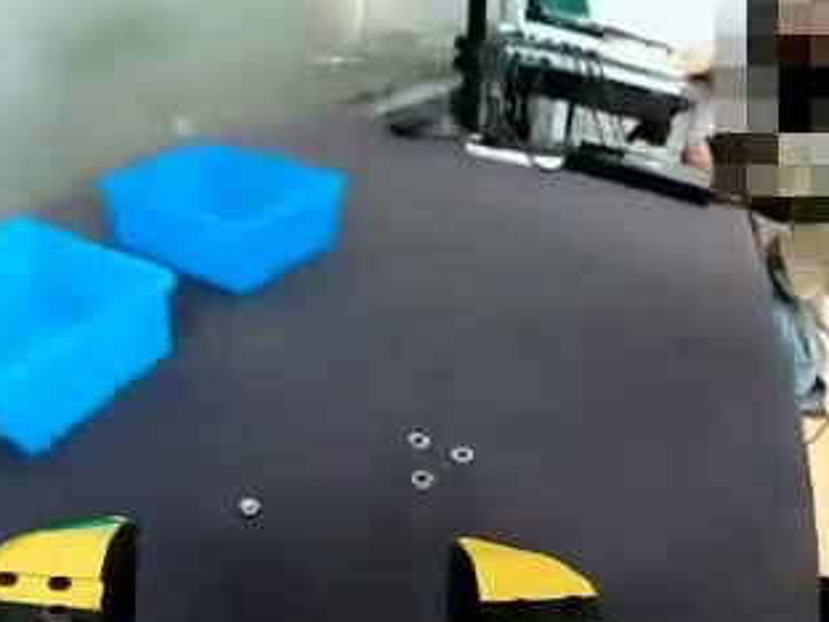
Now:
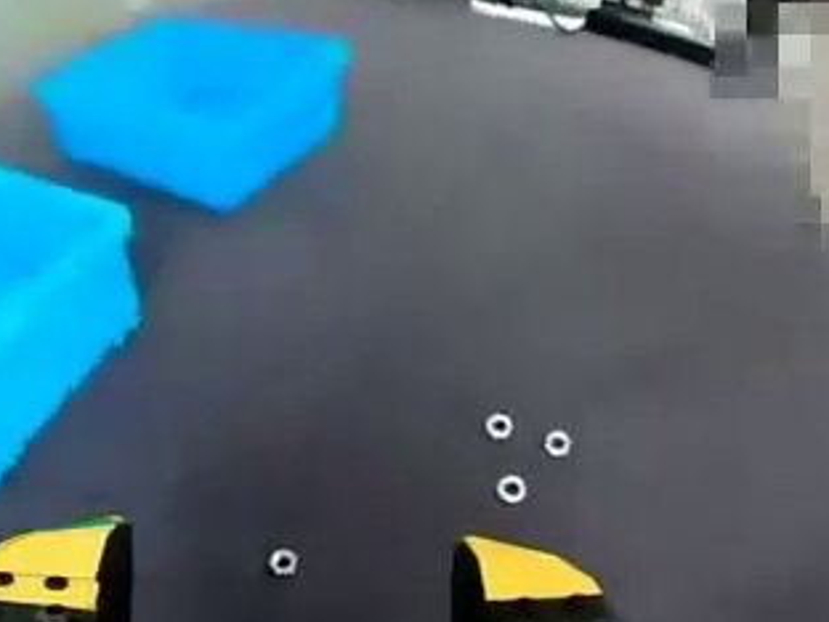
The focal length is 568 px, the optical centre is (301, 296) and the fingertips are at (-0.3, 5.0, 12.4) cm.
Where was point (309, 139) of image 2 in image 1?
[314, 246]
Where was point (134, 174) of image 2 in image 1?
[171, 260]
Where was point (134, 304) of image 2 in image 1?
[168, 344]
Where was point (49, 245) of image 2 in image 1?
[108, 294]
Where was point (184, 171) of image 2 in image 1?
[212, 258]
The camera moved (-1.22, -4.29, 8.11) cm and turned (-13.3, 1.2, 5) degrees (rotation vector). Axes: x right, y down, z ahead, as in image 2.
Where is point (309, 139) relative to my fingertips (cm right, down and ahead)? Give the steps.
In image 1: (314, 246)
Lens distortion: too large to triangulate
Estimated depth ≈ 32.4 cm
Right of the camera ≈ 0.5 cm
Down from the camera ≈ -9.2 cm
From the fingertips = (right, down, depth) − fingertips = (0.5, -9.2, 32.4) − (-0.3, 5.0, 12.4) = (0.8, -14.2, 20.0) cm
Between the fingers? no
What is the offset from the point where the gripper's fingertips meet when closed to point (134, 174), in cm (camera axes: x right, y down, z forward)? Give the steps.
In image 1: (171, 260)
Lens distortion: too large to triangulate
Estimated depth ≈ 31.1 cm
Right of the camera ≈ -9.6 cm
Down from the camera ≈ -7.1 cm
From the fingertips = (right, down, depth) − fingertips = (-9.6, -7.1, 31.1) − (-0.3, 5.0, 12.4) = (-9.3, -12.1, 18.7) cm
Between the fingers? no
